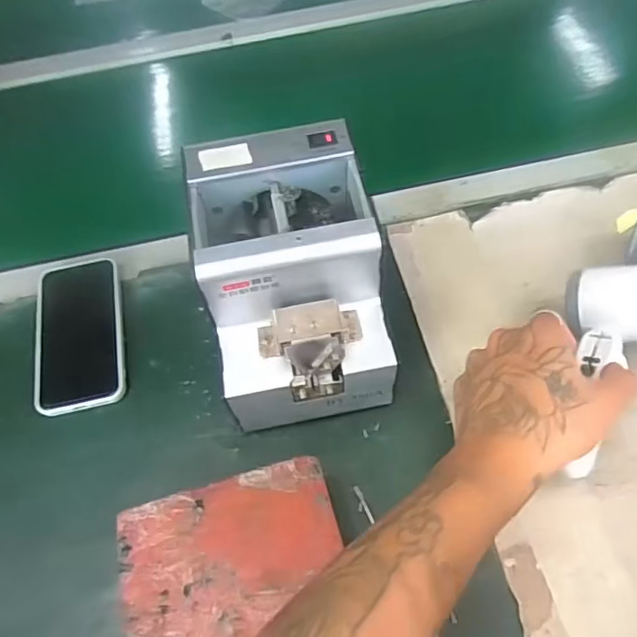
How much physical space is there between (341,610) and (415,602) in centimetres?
3.6

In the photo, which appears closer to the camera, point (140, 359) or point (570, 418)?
point (570, 418)

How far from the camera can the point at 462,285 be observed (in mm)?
506

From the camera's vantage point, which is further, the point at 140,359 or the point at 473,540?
the point at 140,359

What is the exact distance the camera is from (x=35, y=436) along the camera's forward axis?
1.503 feet

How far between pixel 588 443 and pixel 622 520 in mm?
111

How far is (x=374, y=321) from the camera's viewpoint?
0.41 metres

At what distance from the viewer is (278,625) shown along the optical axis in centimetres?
26.3

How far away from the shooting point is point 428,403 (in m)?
0.45

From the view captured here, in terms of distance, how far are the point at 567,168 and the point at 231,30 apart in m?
0.48

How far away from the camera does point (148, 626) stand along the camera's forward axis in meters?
0.35

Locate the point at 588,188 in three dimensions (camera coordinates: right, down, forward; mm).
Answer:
(265, -127, 550)

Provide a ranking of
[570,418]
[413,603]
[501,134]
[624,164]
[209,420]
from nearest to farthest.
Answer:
[413,603], [570,418], [209,420], [624,164], [501,134]

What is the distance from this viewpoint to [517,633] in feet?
1.21

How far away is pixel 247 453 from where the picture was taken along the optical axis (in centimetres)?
44.8

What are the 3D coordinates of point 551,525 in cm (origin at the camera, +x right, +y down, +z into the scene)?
(16.6, 14.8, 39.9)

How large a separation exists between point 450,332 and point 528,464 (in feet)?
0.61

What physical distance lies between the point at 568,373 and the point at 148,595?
0.30 meters

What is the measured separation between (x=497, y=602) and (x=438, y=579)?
0.14 meters

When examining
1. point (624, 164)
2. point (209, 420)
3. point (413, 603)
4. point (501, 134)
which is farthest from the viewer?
point (501, 134)

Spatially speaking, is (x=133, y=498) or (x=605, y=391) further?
(x=133, y=498)

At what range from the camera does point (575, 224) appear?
53.2 centimetres

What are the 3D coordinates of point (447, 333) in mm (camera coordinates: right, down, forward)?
(111, 13, 481)
